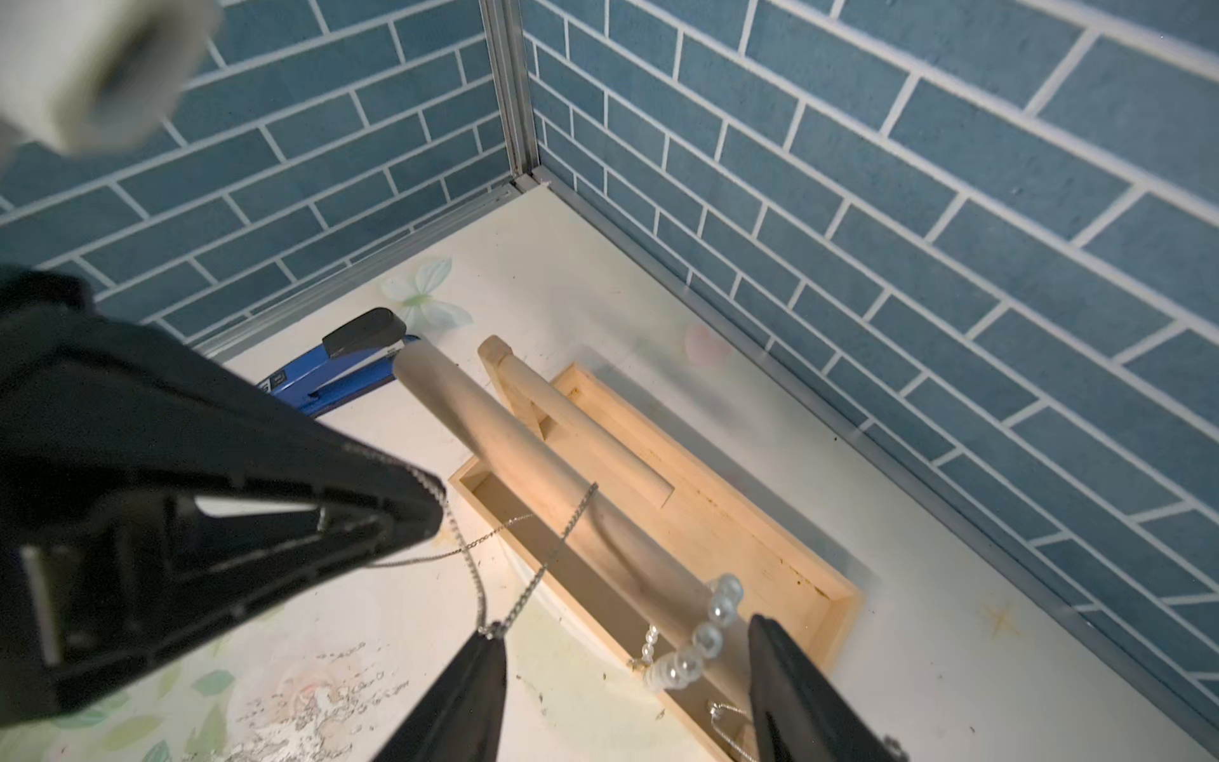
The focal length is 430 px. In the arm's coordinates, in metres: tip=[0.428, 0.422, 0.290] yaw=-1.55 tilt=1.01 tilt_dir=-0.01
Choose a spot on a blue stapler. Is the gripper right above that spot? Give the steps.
Blue stapler: pixel (345, 366)
Where the gripper would land: (598, 666)
Error right in the image ~ -0.242 m
Error up in the image ~ 0.219 m
Image right, in the arm's axes = (cos(yaw), sin(yaw)) = (cos(-1.55), sin(-1.55)) = (0.021, -1.000)
Image up, in the arm's axes = (-sin(yaw), cos(yaw)) = (1.000, 0.021)
Move = error right * image right + error up * image up = -0.242 * (0.021, -1.000) + 0.219 * (1.000, 0.021) = (0.214, 0.247) m
Target = tip + move = (0.428, 0.422) + (0.214, 0.247) = (0.642, 0.669) m
Length of the move = sqrt(0.214**2 + 0.247**2) = 0.327 m
Lined up (within 0.02 m)? 0.327 >= 0.02, so no
